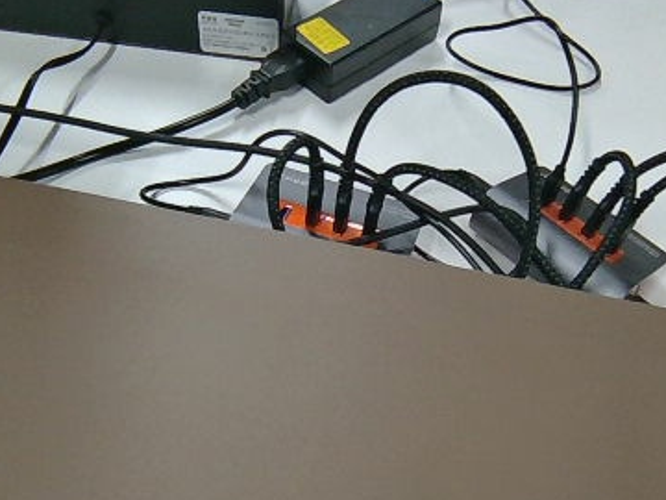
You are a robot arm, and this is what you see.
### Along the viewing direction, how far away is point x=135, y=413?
318 mm from the camera.

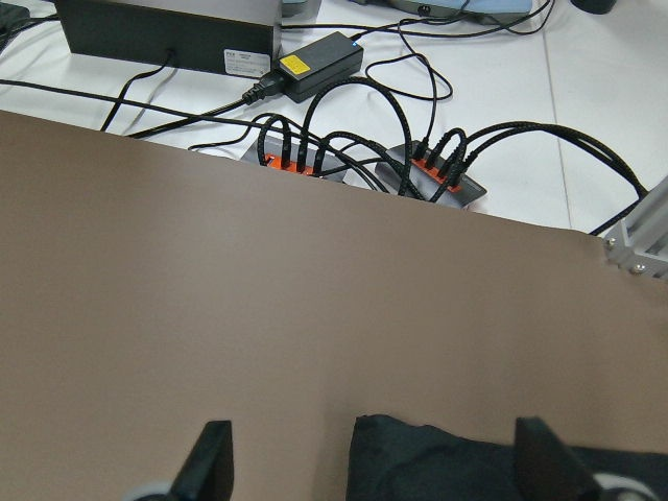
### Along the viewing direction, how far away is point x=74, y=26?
491 mm from the camera.

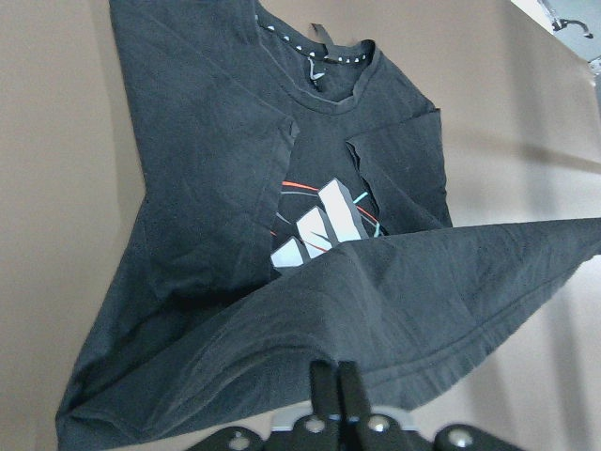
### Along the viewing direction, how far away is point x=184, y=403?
207 mm from the camera.

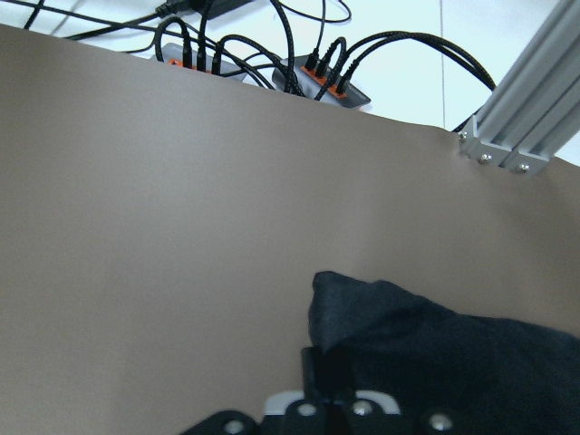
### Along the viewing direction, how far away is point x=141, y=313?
243 mm from the camera.

